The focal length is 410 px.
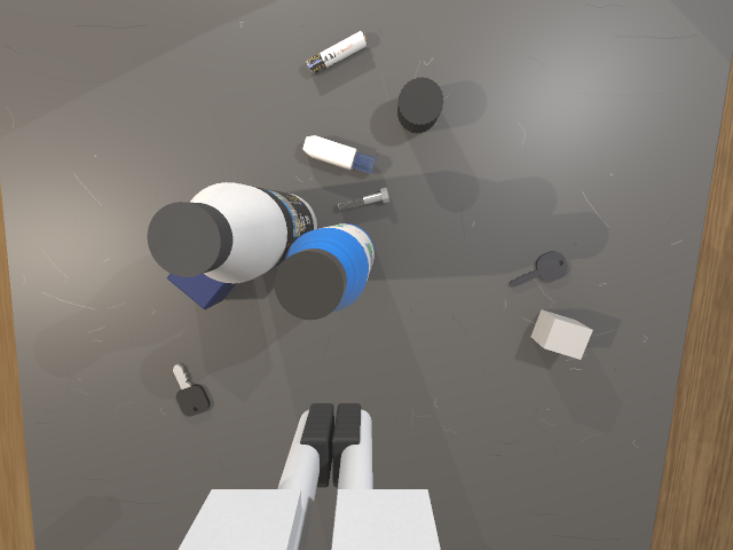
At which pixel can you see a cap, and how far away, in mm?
(419, 104), 270 mm

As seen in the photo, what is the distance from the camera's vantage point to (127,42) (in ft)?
0.994

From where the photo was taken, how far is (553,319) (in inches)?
11.44

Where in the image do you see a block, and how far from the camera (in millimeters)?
(561, 335), 290 millimeters

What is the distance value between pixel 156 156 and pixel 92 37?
96mm

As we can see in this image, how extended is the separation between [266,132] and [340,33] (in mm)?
88

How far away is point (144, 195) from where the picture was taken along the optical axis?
0.320 m

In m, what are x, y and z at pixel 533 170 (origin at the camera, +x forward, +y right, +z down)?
(0.300, 0.123, -0.077)

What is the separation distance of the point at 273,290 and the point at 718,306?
3.525 ft

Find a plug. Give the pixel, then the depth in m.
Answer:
(338, 154), 0.293 m

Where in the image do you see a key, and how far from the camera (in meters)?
(545, 268), 0.307 meters

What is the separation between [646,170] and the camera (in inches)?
11.64

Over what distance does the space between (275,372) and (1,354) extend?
51.0cm

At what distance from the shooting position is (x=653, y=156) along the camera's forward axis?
0.294 metres

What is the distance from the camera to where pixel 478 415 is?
331mm

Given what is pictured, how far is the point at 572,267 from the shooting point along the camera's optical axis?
1.015ft

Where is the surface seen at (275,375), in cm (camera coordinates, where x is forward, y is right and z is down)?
(33.6, -7.5, 8.3)

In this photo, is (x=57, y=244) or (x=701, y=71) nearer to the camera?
(x=701, y=71)

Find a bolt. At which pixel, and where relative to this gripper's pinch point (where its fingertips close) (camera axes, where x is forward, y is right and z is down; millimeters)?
[365, 199], offset (178, 9, -102)

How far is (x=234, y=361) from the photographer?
33.6cm

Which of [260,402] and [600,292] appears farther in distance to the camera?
[260,402]

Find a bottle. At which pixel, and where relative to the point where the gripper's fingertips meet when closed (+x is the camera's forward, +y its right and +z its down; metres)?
(322,274), offset (0.048, -0.009, -0.046)

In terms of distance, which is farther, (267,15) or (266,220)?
(267,15)
